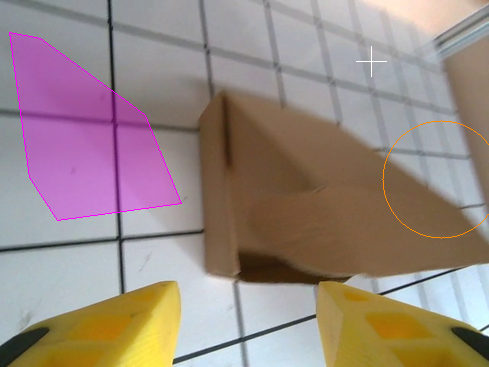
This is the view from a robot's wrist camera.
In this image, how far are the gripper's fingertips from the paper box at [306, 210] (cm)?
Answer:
7.1 cm
